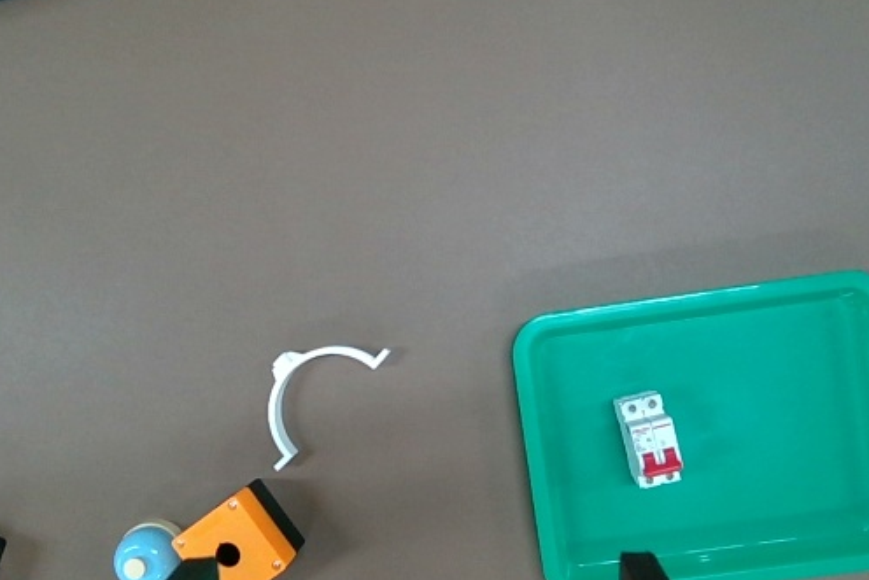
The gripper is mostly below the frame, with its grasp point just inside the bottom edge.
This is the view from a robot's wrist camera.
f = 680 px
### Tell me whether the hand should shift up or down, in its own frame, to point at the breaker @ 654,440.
down

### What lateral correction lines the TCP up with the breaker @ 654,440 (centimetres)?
17.0 centimetres to the right

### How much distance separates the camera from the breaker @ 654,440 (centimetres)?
about 55.6 centimetres

